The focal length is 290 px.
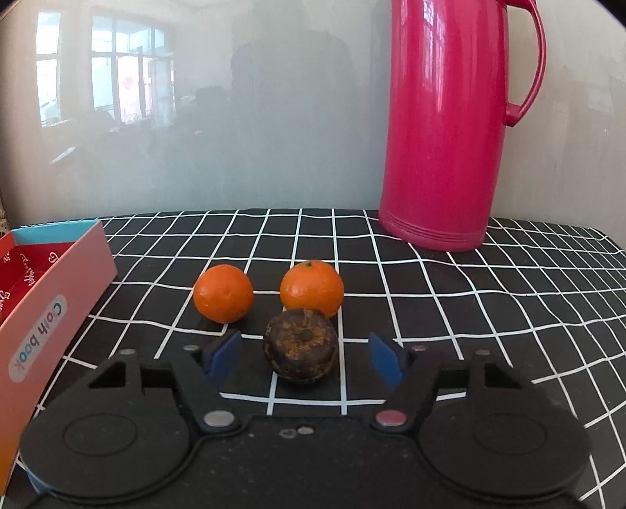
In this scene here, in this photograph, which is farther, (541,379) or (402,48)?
(402,48)

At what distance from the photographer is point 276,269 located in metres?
0.248

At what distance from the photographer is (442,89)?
0.679 ft

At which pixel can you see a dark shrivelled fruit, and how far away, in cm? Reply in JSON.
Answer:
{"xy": [300, 345], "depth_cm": 14.8}

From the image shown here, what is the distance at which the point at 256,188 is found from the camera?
14.93 inches

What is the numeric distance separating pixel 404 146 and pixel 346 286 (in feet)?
0.502

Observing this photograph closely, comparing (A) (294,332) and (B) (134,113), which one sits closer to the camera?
(A) (294,332)

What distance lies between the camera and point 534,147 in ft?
1.016

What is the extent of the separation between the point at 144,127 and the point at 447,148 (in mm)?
385

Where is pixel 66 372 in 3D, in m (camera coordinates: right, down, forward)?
(-0.167, 0.073, 0.140)

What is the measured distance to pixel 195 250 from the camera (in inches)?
10.84

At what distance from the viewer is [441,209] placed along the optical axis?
0.854ft

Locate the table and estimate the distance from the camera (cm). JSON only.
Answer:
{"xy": [430, 298], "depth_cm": 21.3}

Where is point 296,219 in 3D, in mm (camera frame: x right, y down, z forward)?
(-12, -54, 332)

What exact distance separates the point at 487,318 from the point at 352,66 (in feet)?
1.019

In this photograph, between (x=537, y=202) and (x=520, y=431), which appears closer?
(x=520, y=431)

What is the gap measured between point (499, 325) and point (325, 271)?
0.140m

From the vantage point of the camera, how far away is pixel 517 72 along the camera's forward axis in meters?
0.257

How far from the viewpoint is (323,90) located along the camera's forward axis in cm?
30.9
